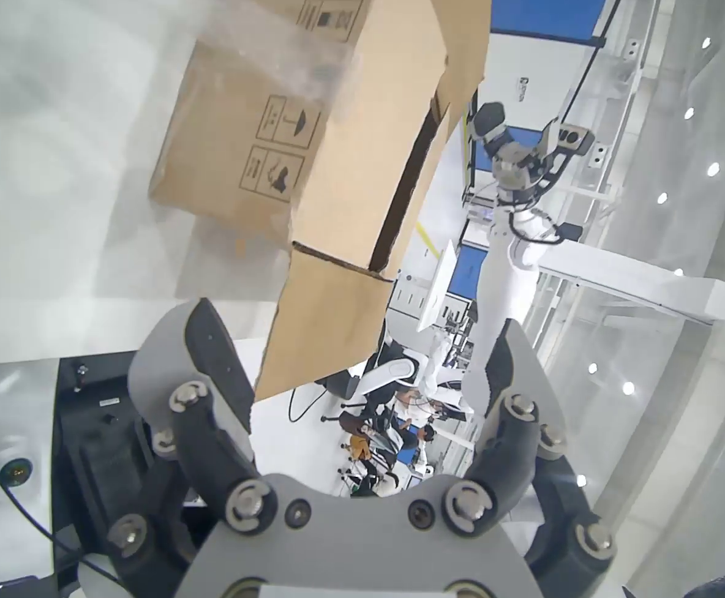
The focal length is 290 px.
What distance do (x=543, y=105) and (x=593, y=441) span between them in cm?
561.2

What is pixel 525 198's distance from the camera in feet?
1.54

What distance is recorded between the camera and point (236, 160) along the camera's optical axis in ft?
0.73

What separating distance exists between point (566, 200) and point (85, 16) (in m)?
5.71

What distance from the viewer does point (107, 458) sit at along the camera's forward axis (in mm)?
611

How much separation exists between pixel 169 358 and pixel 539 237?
562 mm

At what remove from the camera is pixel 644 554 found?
3.85m

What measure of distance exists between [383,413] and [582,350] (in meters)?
4.71

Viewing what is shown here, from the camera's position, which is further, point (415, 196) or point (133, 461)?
point (133, 461)

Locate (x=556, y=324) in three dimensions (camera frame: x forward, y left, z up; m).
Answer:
(5.826, -3.892, -0.519)

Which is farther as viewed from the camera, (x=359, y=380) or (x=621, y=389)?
(x=621, y=389)

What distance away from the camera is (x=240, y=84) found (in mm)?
224

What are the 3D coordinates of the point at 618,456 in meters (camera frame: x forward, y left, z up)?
(4.898, -4.594, -2.829)

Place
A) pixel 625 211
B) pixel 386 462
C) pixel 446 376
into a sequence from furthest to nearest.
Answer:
pixel 625 211, pixel 386 462, pixel 446 376

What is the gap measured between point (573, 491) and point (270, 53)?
30.1cm

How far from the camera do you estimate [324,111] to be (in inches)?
7.75

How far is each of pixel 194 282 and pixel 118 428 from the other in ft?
1.92

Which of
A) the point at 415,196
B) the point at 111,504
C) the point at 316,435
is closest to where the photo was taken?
the point at 415,196

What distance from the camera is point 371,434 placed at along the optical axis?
10.793 feet

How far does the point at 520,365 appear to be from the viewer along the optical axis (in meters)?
0.10

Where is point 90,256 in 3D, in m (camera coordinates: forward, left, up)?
(0.231, 0.227, 0.036)

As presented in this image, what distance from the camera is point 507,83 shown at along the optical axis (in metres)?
3.11

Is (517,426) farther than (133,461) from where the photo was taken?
No
